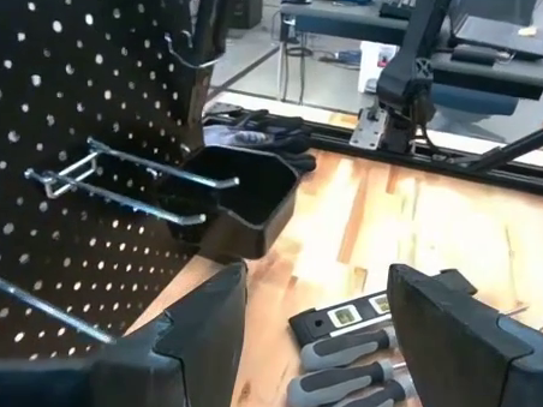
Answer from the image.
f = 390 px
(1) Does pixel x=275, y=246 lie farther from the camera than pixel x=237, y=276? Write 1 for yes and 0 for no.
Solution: 1
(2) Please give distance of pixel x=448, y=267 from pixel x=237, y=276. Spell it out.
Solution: four hundred sixty-eight millimetres
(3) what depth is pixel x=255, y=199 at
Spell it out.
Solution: four hundred three millimetres
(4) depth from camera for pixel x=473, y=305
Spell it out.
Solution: seventy-seven millimetres
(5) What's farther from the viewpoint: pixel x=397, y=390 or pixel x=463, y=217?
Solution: pixel x=463, y=217
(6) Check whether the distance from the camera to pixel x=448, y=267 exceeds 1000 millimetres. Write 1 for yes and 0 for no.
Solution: 0
